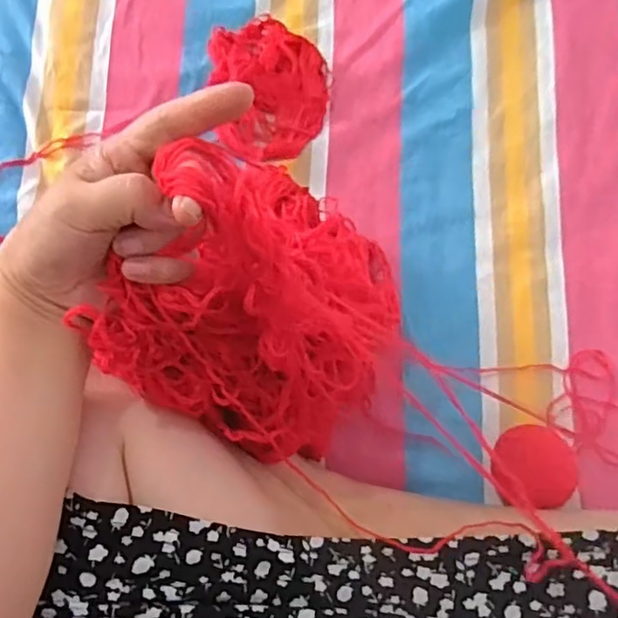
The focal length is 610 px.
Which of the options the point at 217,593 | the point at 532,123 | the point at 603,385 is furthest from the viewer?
the point at 532,123

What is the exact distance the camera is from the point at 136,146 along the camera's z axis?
0.962 ft

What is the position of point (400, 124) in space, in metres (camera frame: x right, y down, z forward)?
(0.078, -0.160, 0.597)

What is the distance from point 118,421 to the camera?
34.3 centimetres

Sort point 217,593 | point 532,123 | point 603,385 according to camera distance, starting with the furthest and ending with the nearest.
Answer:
point 532,123 → point 603,385 → point 217,593

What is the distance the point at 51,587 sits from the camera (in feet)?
0.962

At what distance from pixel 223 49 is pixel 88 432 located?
396mm

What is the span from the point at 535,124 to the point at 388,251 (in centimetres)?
18.0

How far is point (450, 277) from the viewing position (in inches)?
22.04

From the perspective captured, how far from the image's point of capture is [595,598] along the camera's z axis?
1.193 feet

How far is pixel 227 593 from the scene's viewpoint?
1.086 feet

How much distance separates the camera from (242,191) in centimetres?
27.6

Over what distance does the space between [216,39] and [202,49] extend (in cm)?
1.6

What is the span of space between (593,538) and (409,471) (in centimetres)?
15.2

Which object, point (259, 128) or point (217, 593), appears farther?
point (259, 128)

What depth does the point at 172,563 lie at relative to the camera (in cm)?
32.5

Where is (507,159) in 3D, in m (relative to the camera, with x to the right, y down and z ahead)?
(0.174, -0.128, 0.600)

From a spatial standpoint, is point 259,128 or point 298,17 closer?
point 259,128

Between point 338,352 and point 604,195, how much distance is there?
0.337m

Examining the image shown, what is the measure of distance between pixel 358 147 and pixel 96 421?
36.5 centimetres

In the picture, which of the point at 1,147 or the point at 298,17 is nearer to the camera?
the point at 1,147

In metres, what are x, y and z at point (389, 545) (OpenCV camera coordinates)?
(0.052, 0.158, 0.392)

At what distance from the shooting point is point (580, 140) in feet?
1.992
